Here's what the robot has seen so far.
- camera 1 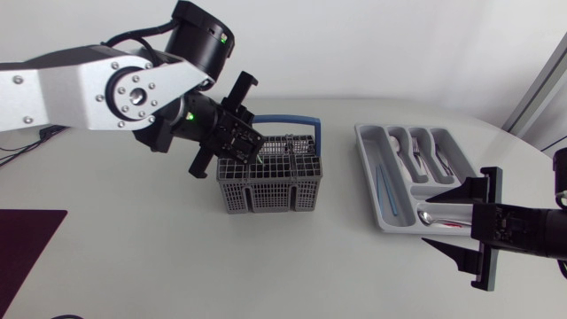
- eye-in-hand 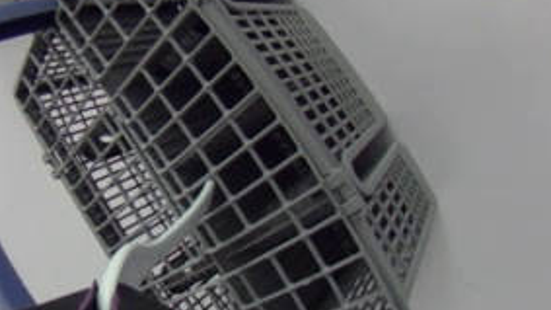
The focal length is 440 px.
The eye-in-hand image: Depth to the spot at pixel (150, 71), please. about 19.0 centimetres
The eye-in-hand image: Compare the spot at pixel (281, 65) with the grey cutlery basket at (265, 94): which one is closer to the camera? the grey cutlery basket at (265, 94)
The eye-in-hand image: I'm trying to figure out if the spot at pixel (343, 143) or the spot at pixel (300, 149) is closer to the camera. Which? the spot at pixel (300, 149)
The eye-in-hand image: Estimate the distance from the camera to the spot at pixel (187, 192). about 19.6 centimetres
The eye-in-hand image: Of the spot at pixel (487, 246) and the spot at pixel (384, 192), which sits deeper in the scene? the spot at pixel (487, 246)
